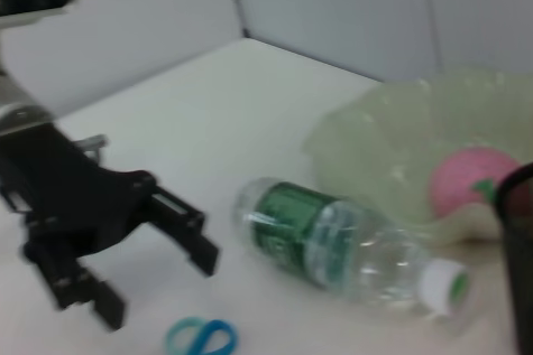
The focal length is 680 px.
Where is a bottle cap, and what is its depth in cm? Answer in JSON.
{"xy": [443, 286], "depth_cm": 40.3}
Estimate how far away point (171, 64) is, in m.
0.984
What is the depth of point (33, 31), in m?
0.888
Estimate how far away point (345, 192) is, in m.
0.518
